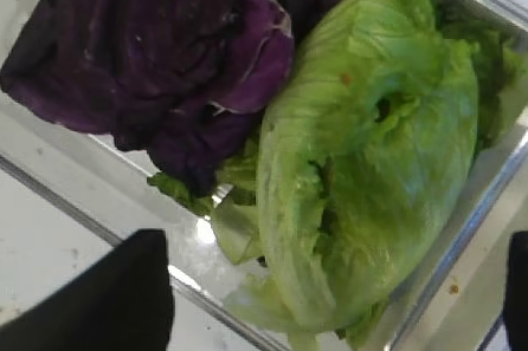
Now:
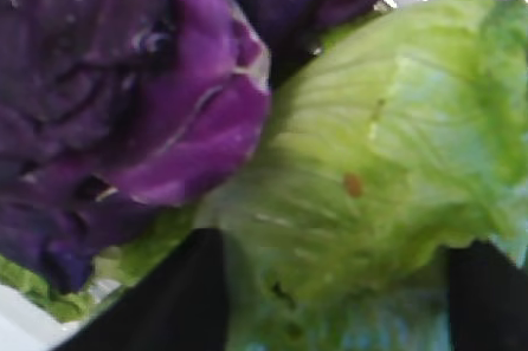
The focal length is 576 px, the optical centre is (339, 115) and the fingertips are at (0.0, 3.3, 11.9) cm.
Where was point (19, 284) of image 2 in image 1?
[172, 193]
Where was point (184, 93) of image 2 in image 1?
[250, 45]
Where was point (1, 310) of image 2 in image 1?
[164, 217]
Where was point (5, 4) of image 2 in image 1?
[158, 15]
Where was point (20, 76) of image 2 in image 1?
[169, 50]
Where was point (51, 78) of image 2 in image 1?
[185, 47]
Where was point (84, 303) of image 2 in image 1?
[210, 204]
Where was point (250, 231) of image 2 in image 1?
[293, 126]
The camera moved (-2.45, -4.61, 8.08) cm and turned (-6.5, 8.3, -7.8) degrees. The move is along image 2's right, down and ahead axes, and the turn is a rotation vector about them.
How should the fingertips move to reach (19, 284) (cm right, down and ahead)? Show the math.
Same point in image 1: (172, 193)
Lens distortion: small
Corrected for the turn = (172, 193) rotated by (6.5, -8.3, 7.8) degrees = (73, 99)
Parallax in y = 99 - 284 = -185 px
Pixels from centre = 99 - 115 = -16 px
Depth = (focal length * move down - pixels from centre * move ahead) / parallax = (576 * (-4.61) - (-16) * 8.08) / (-185) = (-2655.36 - (-129.28)) / (-185) = -2526.08 / (-185) = 13.7 cm
Right of the camera = (x - centre x) * depth / focal length = (19 - 339) * 13.7 / 576 = -7.6 cm
Down from the camera = (y - centre y) * depth / focal length = (284 - 115) * 13.7 / 576 = 4.0 cm
From the fingertips = (right, down, depth) - fingertips = (-7.6, 4.0, 13.7) - (0.0, 3.3, 11.9) = (-7.6, 0.7, 1.8) cm
Would closing now pinch that exact spot? no
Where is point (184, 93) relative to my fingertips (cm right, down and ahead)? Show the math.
Same point in image 1: (250, 45)
Lens distortion: small
Corrected for the turn = (250, 45) rotated by (6.5, -8.3, 7.8) degrees = (175, -44)
Parallax in y = -44 - 93 = -137 px
Pixels from centre = -44 - 115 = -159 px
Depth = (focal length * move down - pixels from centre * move ahead) / parallax = (576 * (-4.61) - (-159) * 8.08) / (-137) = (-2655.36 - (-1284.72)) / (-137) = -1370.64 / (-137) = 10.0 cm
Right of the camera = (x - centre x) * depth / focal length = (184 - 339) * 10.0 / 576 = -2.7 cm
Down from the camera = (y - centre y) * depth / focal length = (93 - 115) * 10.0 / 576 = -0.4 cm
From the fingertips = (right, down, depth) - fingertips = (-2.7, -0.4, 10.0) - (0.0, 3.3, 11.9) = (-2.7, -3.7, -1.9) cm
Would closing now pinch that exact spot? no
